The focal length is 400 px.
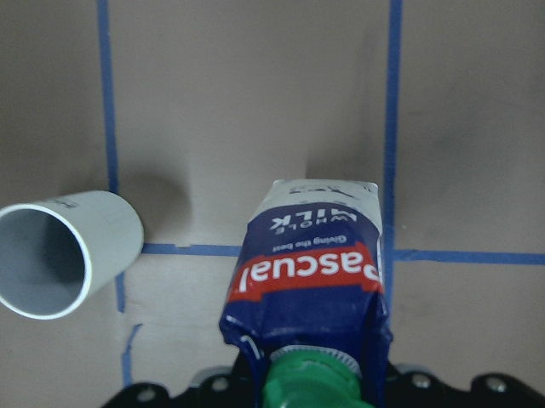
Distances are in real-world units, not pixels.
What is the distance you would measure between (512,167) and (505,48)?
9.4 cm

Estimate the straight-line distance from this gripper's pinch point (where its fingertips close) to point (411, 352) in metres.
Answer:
0.238

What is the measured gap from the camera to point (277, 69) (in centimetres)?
32.8

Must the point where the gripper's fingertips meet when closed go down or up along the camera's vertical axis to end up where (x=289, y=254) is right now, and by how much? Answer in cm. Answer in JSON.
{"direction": "up", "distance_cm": 4.0}

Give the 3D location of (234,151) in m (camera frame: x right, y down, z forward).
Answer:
(-0.034, -0.045, 0.343)

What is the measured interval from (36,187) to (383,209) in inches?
12.44

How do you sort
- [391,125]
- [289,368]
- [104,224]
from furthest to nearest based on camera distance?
[391,125] → [104,224] → [289,368]

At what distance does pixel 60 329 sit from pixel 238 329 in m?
0.341

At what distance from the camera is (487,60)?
0.312m

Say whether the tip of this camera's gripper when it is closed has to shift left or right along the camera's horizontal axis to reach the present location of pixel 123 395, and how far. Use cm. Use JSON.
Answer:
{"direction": "left", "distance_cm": 5.1}

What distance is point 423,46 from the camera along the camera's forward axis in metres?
0.315

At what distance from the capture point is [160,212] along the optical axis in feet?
1.178

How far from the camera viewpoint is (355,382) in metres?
0.113

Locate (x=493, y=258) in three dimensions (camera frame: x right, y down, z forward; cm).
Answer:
(18.6, 4.7, 33.6)

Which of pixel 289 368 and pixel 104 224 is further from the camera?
pixel 104 224

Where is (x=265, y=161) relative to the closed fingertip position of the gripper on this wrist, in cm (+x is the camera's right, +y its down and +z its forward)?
(-2.0, -9.5, 18.2)

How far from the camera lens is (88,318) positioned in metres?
0.383

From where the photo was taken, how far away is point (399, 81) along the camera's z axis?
321mm

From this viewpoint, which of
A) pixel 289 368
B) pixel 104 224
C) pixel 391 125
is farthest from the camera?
pixel 391 125

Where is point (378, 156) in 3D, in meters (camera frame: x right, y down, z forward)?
(0.087, -0.040, 0.332)

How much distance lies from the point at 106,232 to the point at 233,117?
13.9 cm

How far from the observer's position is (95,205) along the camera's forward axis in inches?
12.47

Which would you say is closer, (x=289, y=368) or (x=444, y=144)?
(x=289, y=368)

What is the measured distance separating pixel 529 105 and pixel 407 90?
3.80 inches

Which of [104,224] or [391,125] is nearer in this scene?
[104,224]

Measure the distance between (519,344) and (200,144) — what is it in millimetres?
328

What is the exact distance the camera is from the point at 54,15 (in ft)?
1.112
